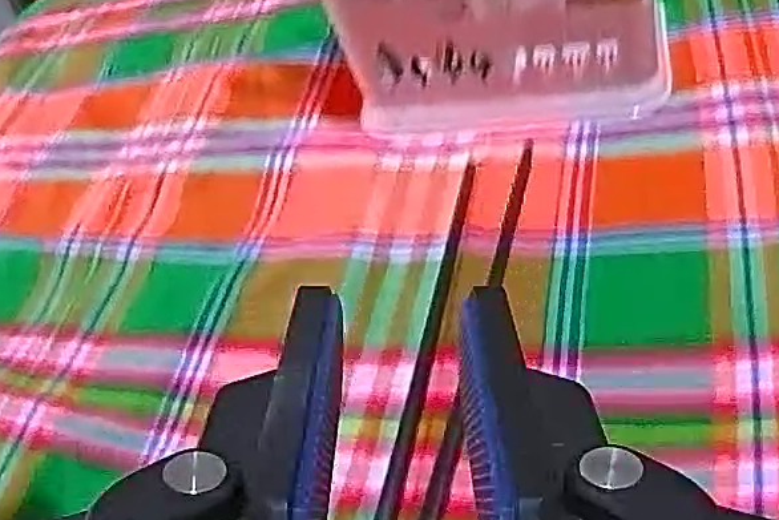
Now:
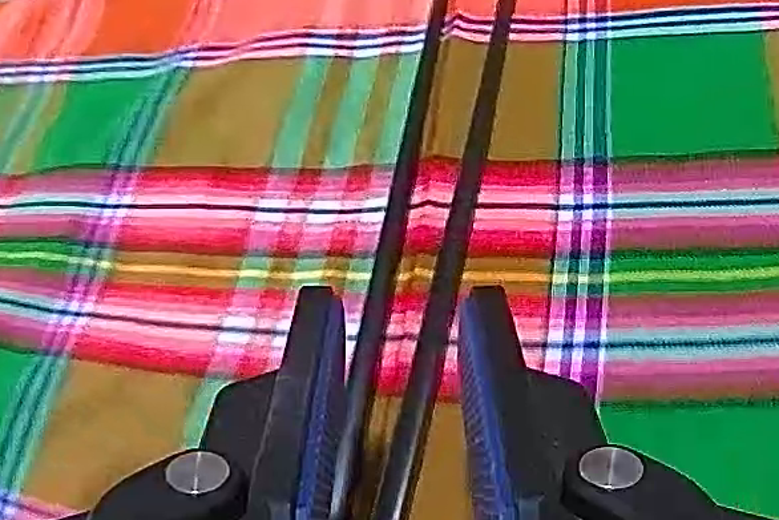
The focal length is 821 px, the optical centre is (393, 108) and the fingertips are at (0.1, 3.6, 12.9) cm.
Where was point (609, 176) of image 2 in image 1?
[580, 357]
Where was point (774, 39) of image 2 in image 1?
[716, 253]
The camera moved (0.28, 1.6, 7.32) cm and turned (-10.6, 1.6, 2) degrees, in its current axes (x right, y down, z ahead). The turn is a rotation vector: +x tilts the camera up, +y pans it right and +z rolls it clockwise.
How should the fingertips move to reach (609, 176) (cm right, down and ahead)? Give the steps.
Same point in image 1: (580, 357)
Lens distortion: too large to triangulate
Depth by eye: about 20.2 cm
Right of the camera: about 5.5 cm
Down from the camera: about 1.7 cm
Offset = (right, down, depth) - fingertips = (5.5, 1.7, 20.2) - (0.1, 3.6, 12.9) = (5.4, -1.9, 7.3) cm
Would the fingertips close on that exact spot? no
